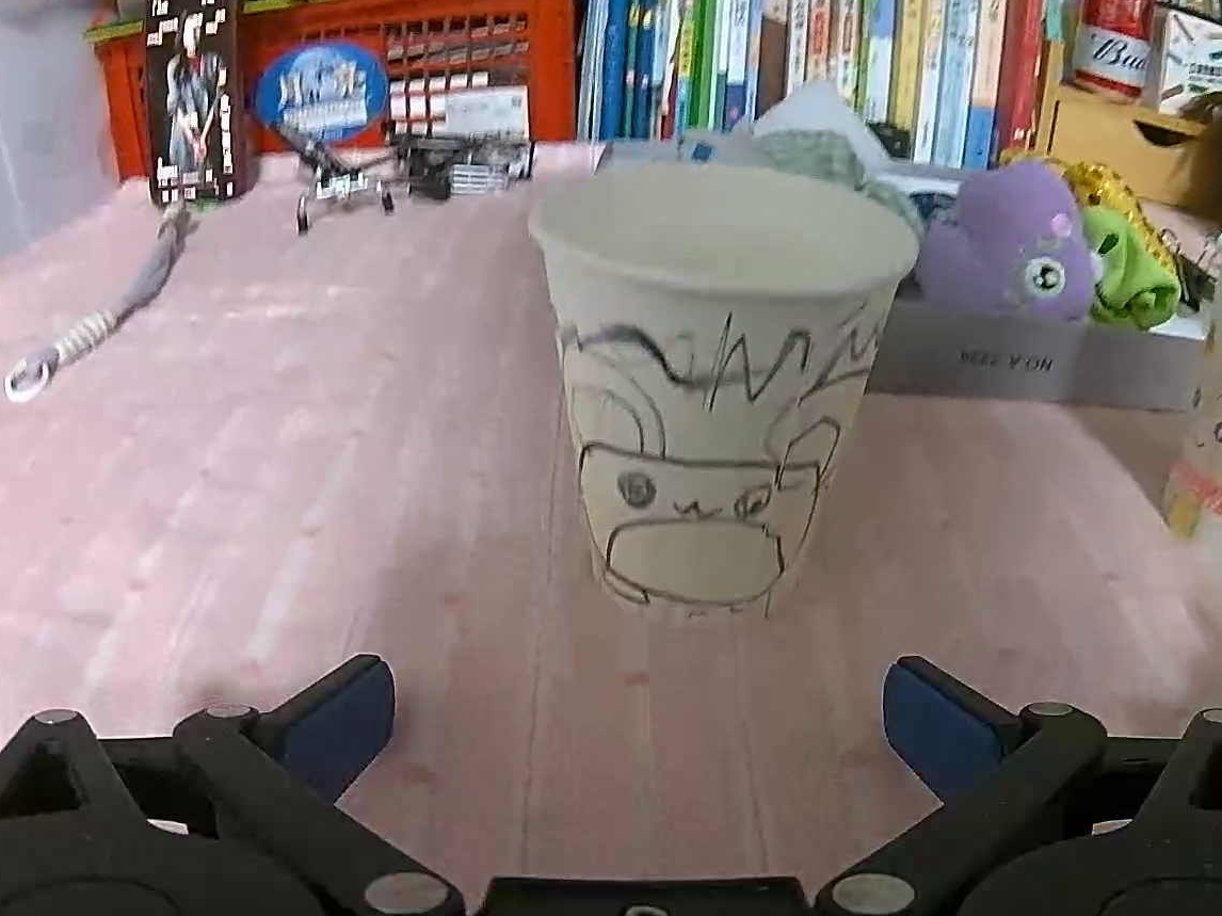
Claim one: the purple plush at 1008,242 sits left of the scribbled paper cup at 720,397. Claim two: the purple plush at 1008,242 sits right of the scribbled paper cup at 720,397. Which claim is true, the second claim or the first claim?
the second claim

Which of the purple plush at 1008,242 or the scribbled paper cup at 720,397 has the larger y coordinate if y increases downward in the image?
the scribbled paper cup

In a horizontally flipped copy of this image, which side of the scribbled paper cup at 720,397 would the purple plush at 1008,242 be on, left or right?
left

